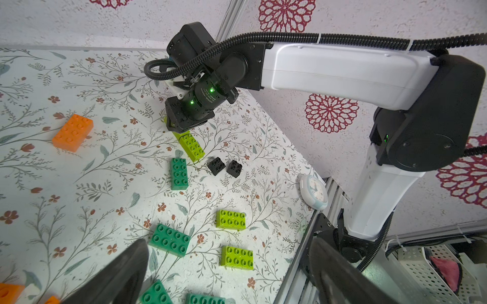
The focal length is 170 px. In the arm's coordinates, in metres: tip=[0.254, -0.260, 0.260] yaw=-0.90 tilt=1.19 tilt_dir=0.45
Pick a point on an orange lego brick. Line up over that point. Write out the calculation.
Orange lego brick: at (68, 139)
Going straight down, the gripper lands at: (156, 276)
Gap right in the picture ≈ -0.195 m
Gap up in the picture ≈ 0.179 m
Picture right, in the arm's axes = (cos(yaw), sin(yaw)) = (cos(-0.90), sin(-0.90)) = (0.622, -0.783)
Picture up, in the arm's axes = (-sin(yaw), cos(yaw)) = (0.783, 0.622)
Move = gap right × picture right + gap up × picture up = -0.195 × (0.622, -0.783) + 0.179 × (0.783, 0.622) = (0.019, 0.264) m
Target = tip + move = (0.254, -0.260) + (0.019, 0.264) = (0.273, 0.004) m
Distance to move = √(0.019² + 0.264²) = 0.265 m
Lined up before moving (within 0.02 m)? 0.265 ≥ 0.02, so no
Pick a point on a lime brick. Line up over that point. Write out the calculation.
Lime brick: at (237, 258)
Going straight down, the gripper lands at: (156, 276)
Gap right in the picture ≈ 0.142 m
Gap up in the picture ≈ 0.031 m
Picture right, in the arm's axes = (cos(yaw), sin(yaw)) = (cos(-0.90), sin(-0.90)) = (0.622, -0.783)
Picture up, in the arm's axes = (-sin(yaw), cos(yaw)) = (0.783, 0.622)
Move = gap right × picture right + gap up × picture up = 0.142 × (0.622, -0.783) + 0.031 × (0.783, 0.622) = (0.113, -0.092) m
Target = tip + move = (0.254, -0.260) + (0.113, -0.092) = (0.367, -0.352) m
Distance to move = √(0.113² + (-0.092)²) = 0.146 m
Lined up before moving (within 0.02 m)? 0.146 ≥ 0.02, so no
